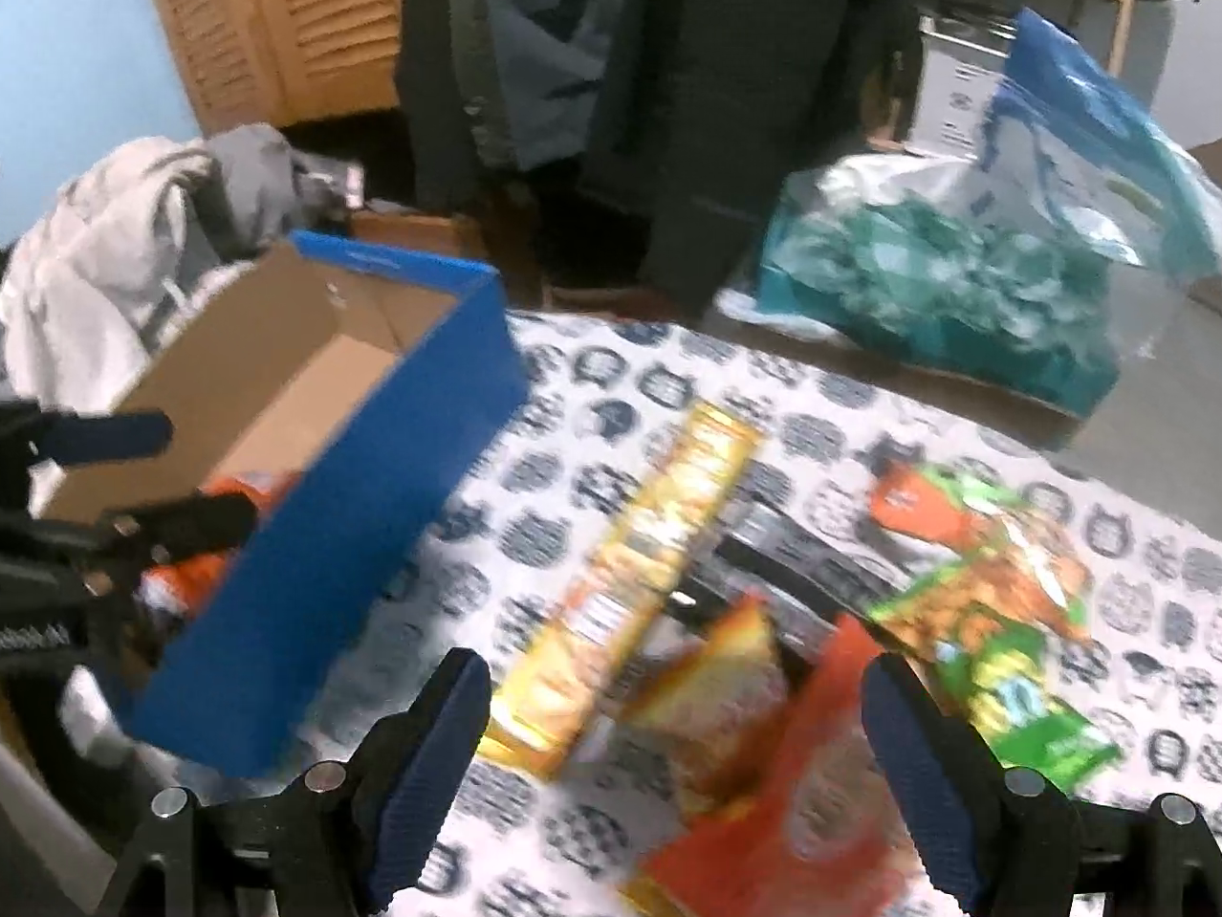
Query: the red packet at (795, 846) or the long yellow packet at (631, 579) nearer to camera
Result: The red packet.
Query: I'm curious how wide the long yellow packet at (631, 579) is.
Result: Approx. 4.3 centimetres.
